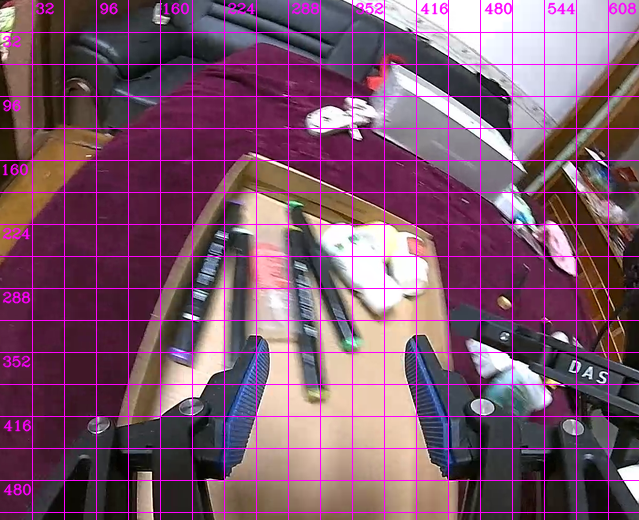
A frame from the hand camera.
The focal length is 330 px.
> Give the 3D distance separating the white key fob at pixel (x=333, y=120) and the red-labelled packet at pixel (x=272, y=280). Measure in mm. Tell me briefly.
Just about 300 millimeters.
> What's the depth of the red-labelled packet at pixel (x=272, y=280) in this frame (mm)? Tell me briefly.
233 millimeters or so.
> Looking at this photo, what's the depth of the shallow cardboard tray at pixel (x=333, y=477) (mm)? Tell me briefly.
Roughly 177 millimeters from the viewpoint.
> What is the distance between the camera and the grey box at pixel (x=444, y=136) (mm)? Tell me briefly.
491 millimeters from the camera.
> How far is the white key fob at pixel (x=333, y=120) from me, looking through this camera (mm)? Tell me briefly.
436 millimeters from the camera.
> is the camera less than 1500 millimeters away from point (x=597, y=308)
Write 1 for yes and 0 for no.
1
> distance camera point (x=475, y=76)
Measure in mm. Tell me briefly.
1375 millimeters or so.
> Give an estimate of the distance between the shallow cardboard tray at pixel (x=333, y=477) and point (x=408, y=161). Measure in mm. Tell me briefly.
They're about 464 millimeters apart.
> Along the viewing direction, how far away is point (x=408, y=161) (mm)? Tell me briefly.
I'd say 502 millimeters.
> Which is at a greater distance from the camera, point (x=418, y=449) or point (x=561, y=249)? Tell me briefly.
Point (x=561, y=249) sits farther back.
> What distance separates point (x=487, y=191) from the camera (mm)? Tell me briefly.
Point (x=487, y=191) sits about 559 millimeters away.
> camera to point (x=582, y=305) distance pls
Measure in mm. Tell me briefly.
About 543 millimeters.
